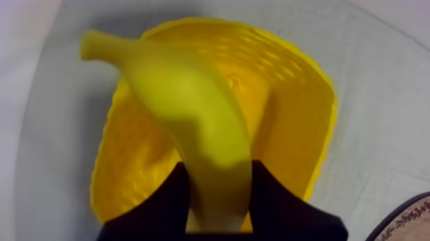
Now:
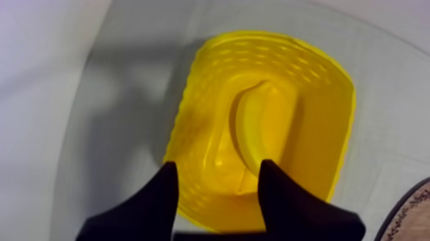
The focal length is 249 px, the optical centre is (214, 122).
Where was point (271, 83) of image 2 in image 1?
[238, 78]
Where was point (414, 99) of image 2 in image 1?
[412, 102]
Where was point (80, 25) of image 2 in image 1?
[35, 12]
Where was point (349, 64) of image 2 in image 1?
[337, 57]
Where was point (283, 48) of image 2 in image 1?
[247, 39]
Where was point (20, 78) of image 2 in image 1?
out of view
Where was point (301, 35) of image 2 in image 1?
[280, 20]
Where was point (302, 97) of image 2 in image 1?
[275, 97]
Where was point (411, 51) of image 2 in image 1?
[413, 47]
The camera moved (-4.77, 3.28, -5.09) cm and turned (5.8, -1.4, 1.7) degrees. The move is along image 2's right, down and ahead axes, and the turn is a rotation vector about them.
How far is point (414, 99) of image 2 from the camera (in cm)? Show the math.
Same point in image 1: (412, 102)
Lens distortion: too large to triangulate
Depth by eye ≈ 35.2 cm
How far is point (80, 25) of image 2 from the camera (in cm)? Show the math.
Same point in image 1: (35, 12)
Lens distortion: too large to triangulate
Depth by eye ≈ 36.3 cm
